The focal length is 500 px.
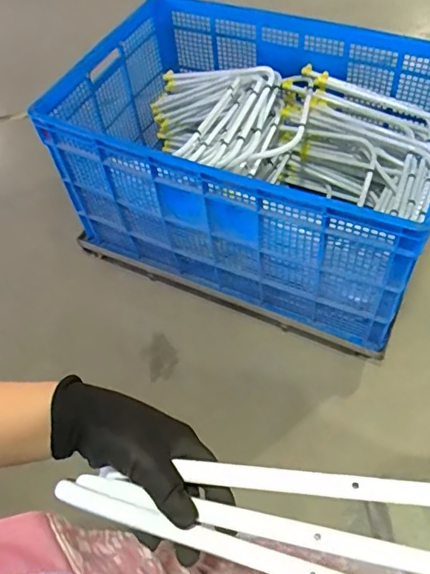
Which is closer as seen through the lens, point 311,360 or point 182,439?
point 182,439

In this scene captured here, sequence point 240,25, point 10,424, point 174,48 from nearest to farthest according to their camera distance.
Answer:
point 10,424 < point 240,25 < point 174,48

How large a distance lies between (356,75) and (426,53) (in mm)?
207

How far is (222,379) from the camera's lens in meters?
1.60

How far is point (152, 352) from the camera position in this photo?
5.435 feet

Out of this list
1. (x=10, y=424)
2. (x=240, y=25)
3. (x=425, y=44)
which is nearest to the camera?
(x=10, y=424)

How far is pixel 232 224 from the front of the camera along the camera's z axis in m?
1.29

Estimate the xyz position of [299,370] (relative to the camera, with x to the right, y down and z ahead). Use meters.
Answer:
(0.260, 0.257, 1.554)

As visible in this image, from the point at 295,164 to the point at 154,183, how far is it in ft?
2.08

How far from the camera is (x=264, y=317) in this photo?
161.6 cm

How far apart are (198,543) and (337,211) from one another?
2.680 ft

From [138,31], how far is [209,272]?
0.79m

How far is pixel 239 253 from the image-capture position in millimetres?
1398

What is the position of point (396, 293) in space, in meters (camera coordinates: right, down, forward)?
(0.438, 0.015, 1.207)

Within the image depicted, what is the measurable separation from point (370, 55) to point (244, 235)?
2.226 feet

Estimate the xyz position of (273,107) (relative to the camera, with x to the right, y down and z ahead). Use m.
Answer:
(0.178, -0.547, 1.506)

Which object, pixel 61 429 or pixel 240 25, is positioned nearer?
pixel 61 429

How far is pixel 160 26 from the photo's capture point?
162.1 cm

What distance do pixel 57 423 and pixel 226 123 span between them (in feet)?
4.02

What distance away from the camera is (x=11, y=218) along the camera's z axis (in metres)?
2.24

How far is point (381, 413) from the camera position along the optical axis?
1.43 meters

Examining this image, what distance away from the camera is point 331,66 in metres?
1.50
